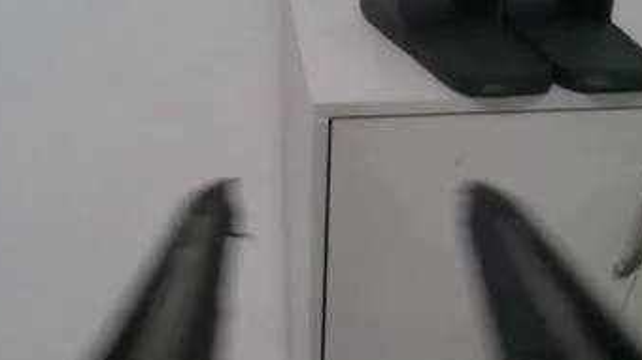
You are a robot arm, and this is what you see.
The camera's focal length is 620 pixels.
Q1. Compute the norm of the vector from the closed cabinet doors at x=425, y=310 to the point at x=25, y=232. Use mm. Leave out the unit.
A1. 519

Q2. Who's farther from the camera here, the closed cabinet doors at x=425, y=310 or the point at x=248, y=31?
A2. point at x=248, y=31

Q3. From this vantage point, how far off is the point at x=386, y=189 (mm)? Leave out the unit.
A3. 424

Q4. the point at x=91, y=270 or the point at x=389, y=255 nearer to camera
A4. point at x=389, y=255

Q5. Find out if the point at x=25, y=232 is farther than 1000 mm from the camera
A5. no

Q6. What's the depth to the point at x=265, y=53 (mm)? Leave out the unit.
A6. 677

